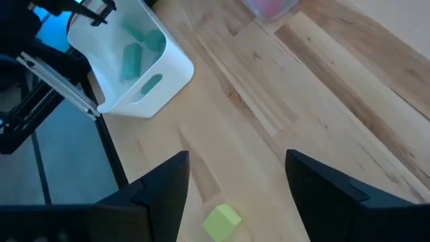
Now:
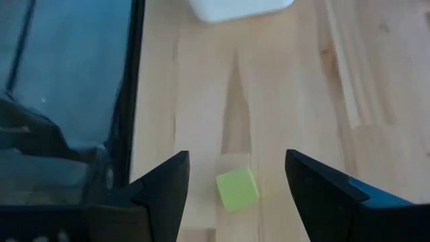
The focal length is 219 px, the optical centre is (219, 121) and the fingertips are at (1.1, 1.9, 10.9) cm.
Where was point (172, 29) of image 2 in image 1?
[131, 133]
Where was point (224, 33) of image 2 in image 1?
[164, 117]
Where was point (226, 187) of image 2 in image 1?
[211, 226]
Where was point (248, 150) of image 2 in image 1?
[218, 190]
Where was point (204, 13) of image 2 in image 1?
[145, 113]
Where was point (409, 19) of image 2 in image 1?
[266, 42]
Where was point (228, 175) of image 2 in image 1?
[211, 215]
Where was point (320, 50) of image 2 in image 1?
[226, 94]
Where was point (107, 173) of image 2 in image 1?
out of view
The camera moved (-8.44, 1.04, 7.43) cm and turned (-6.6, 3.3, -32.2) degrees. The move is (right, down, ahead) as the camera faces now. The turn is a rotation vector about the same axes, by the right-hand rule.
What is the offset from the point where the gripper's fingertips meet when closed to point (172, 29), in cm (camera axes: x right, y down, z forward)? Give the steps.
Same point in image 1: (131, 133)
Lens distortion: small
Corrected for the turn = (131, 133) rotated by (6.6, -3.3, 32.2) degrees = (130, 55)
Shift in x = 130 - 172 = -42 px
Pixels from centre = 130 - 219 = -89 px
Depth = (focal length * move right - pixels from centre * move ahead) / shift = (219 * (-8.44) - (-89) * 7.43) / (-42) = (-1848.36 - (-661.27)) / (-42) = -1187.09 / (-42) = 28.3 cm
Right of the camera ~ -6.1 cm
Down from the camera ~ -12.1 cm
From the fingertips = (right, down, depth) - fingertips = (-6.1, -12.1, 28.3) - (1.1, 1.9, 10.9) = (-7.2, -14.0, 17.4) cm
Between the fingers? no
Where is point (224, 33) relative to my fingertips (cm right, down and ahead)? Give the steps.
Same point in image 1: (164, 117)
Lens distortion: small
Corrected for the turn = (164, 117) rotated by (6.6, -3.3, 32.2) degrees = (168, 59)
Shift in x = 168 - 224 = -56 px
Pixels from centre = 168 - 219 = -51 px
Depth = (focal length * move right - pixels from centre * move ahead) / shift = (219 * (-8.44) - (-51) * 7.43) / (-56) = (-1848.36 - (-378.93)) / (-56) = -1469.43 / (-56) = 26.2 cm
Right of the camera ~ 0.7 cm
Down from the camera ~ -10.7 cm
From the fingertips = (right, down, depth) - fingertips = (0.7, -10.7, 26.2) - (1.1, 1.9, 10.9) = (-0.4, -12.6, 15.3) cm
Between the fingers? no
